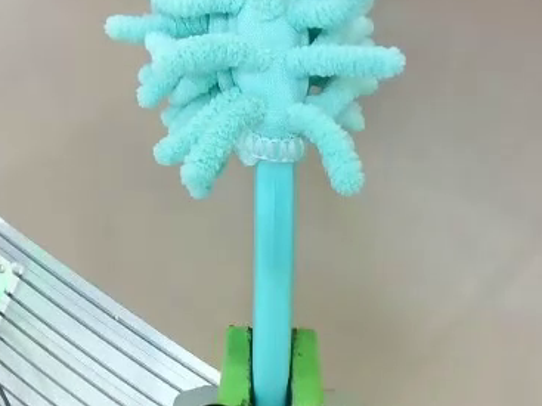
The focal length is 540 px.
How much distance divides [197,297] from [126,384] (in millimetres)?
215

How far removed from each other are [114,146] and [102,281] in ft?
0.39

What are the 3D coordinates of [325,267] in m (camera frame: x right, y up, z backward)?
(0.041, -0.048, -0.401)

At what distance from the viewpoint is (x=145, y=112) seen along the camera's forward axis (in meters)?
0.44

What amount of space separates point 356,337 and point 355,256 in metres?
0.06

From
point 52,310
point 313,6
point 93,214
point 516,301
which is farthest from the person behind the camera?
point 52,310

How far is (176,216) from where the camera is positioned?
0.43 metres

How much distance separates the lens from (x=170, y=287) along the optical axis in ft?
1.43

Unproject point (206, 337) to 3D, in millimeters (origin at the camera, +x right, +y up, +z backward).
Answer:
(-52, -109, -426)

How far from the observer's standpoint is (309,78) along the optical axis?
0.12 m

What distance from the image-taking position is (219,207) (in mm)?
421

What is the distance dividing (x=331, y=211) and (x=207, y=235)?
0.330 ft

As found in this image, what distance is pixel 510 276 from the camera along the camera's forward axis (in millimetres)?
365

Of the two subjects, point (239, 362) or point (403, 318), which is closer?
point (239, 362)

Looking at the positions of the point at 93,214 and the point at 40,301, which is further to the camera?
the point at 40,301

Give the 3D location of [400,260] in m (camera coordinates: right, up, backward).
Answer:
(0.096, -0.042, -0.387)

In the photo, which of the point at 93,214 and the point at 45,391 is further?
the point at 45,391

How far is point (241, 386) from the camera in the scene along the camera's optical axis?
122 mm

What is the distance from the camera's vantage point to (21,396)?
0.59 meters

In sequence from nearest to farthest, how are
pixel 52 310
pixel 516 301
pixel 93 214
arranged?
pixel 516 301, pixel 93 214, pixel 52 310

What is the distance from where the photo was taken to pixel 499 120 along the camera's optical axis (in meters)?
0.36

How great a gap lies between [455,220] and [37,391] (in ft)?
1.70
